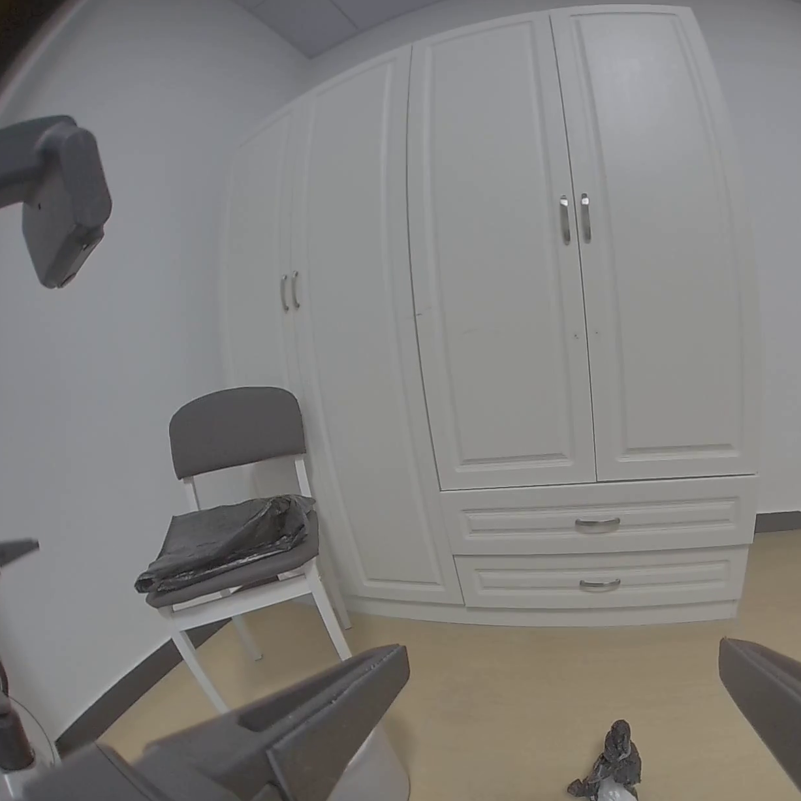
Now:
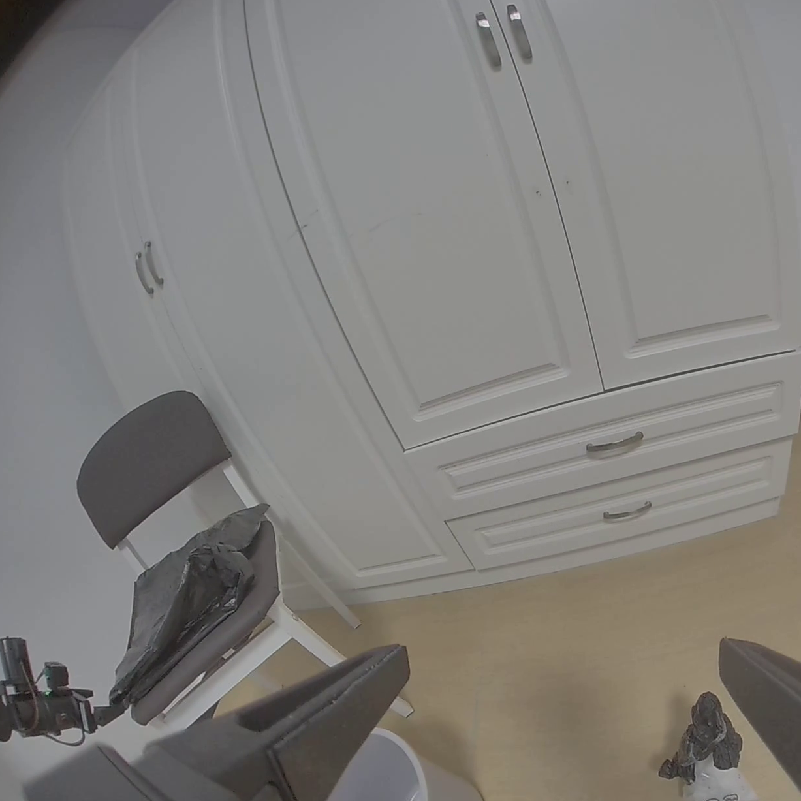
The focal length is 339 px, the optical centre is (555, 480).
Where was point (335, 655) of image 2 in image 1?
[335, 622]
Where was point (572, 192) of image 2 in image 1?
[598, 339]
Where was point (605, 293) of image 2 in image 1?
[608, 412]
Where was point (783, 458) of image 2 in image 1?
[739, 565]
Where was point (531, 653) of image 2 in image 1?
[491, 683]
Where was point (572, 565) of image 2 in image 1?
[546, 623]
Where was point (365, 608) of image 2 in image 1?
[360, 617]
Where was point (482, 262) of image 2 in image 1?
[529, 374]
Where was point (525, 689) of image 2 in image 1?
[477, 708]
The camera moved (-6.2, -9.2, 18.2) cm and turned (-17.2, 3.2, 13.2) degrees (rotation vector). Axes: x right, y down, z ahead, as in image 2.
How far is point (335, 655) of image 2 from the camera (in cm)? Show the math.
In image 1: (335, 622)
Lens distortion: too large to triangulate
Depth by eye ≈ 48.8 cm
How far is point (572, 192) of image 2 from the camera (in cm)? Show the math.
In image 1: (598, 339)
Lens distortion: too large to triangulate
Depth by eye ≈ 40.0 cm
